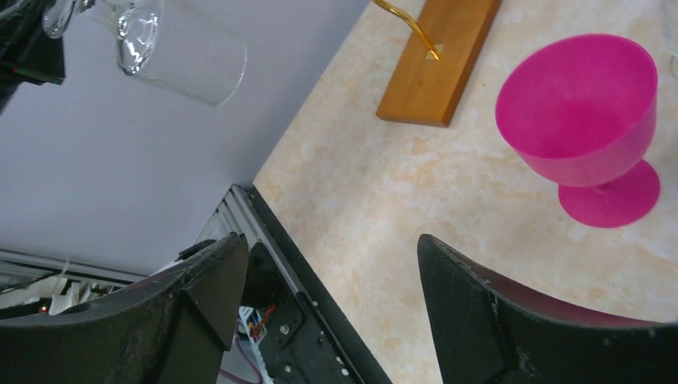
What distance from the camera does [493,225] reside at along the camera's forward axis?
372mm

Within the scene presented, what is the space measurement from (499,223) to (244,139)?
1.825 feet

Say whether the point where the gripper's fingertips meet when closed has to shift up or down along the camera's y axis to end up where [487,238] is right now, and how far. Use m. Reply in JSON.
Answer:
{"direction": "down", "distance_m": 0.027}

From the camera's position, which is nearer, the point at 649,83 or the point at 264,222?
the point at 649,83

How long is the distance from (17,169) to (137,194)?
0.607 feet

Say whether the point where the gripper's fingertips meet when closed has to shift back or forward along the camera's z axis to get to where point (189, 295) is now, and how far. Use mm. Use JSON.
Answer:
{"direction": "back", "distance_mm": 57}

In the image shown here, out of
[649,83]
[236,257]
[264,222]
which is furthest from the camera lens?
[264,222]

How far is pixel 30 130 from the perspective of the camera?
0.56 m

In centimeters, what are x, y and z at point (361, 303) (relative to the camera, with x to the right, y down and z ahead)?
(2.9, 14.3, 45.1)

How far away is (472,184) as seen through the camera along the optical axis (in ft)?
1.33

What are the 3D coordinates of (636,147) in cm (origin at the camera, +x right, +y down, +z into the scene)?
(17.0, -2.7, 19.5)

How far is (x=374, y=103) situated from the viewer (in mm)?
569

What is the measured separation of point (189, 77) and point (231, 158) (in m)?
0.52

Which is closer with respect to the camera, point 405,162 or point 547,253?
point 547,253

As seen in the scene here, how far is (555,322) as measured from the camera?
60mm

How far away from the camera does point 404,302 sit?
412 millimetres

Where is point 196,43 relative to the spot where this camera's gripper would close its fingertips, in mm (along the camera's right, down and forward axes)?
(-97, -127, 94)

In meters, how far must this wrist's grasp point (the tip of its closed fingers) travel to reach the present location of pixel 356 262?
0.34

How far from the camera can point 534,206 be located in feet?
1.15

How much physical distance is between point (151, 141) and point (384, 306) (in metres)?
0.53

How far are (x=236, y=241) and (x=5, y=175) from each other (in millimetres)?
679

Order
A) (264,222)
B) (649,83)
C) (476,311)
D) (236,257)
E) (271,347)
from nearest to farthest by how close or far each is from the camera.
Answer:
(476,311) < (236,257) < (649,83) < (271,347) < (264,222)

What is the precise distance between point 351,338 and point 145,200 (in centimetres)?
51.9

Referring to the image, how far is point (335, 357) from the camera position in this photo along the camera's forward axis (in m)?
0.45

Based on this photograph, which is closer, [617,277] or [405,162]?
[617,277]

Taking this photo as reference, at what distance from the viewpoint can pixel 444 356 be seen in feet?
0.38

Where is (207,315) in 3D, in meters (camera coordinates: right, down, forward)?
(-0.040, 0.037, 0.104)
